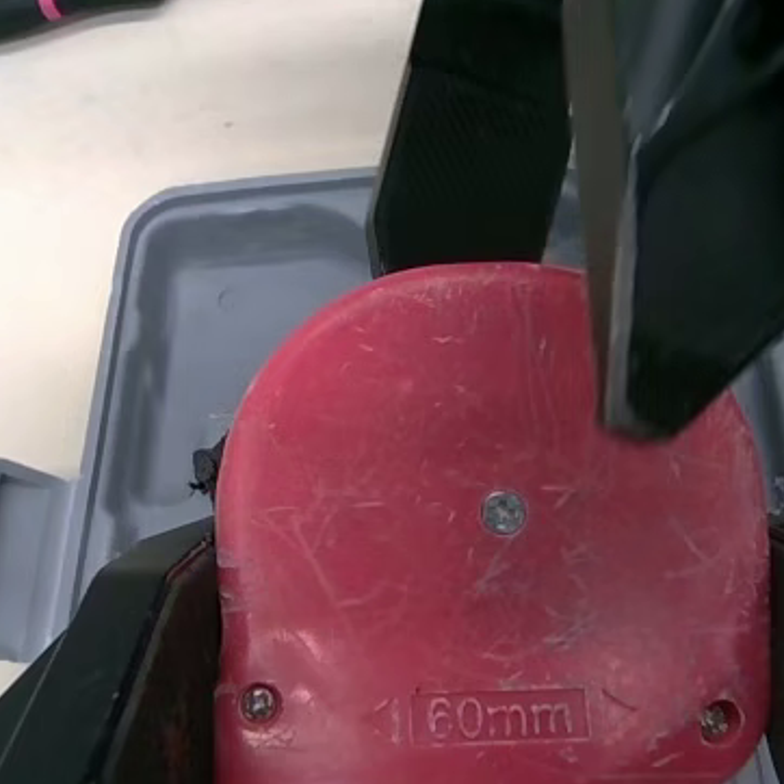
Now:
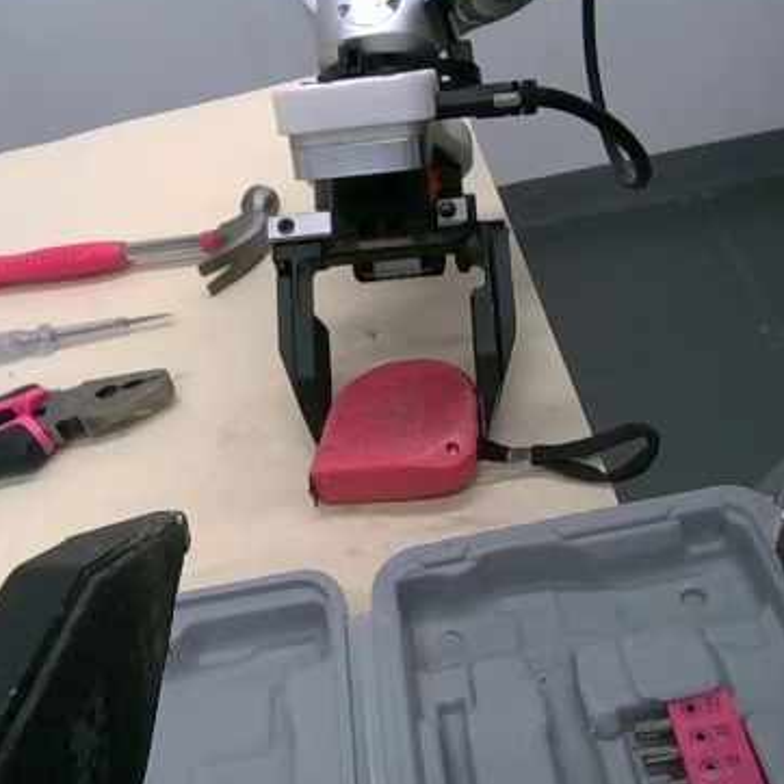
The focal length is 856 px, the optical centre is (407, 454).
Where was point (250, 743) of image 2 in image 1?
hidden
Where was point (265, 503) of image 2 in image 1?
hidden
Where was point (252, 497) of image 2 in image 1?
hidden
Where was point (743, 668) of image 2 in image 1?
out of view
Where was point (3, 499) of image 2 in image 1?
[118, 37]
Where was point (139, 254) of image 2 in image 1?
out of view
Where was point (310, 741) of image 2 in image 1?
hidden
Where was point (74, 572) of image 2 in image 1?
on the gripper
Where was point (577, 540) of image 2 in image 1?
out of view
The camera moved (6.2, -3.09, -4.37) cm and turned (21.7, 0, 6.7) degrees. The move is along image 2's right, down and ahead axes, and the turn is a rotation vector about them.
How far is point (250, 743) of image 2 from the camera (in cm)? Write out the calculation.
Match in image 1: hidden, so can't triangulate
Depth ≈ 23.3 cm
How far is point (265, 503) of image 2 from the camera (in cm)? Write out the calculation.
Match in image 1: hidden, so can't triangulate
Depth ≈ 31.1 cm
